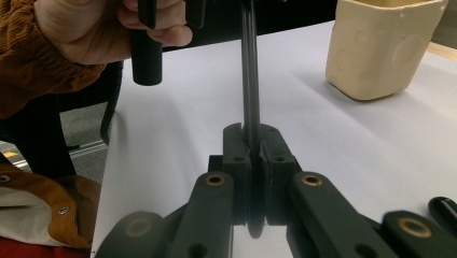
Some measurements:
**Question:** If the gripper were lined up over the smooth round black handle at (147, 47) but meant to reach the cup, which way should it shift in the image, right or left?
**Answer:** right

**Question:** Reading the scene left to right like a line of text, which comes first, the smooth round black handle or the cup?
**Answer:** the smooth round black handle

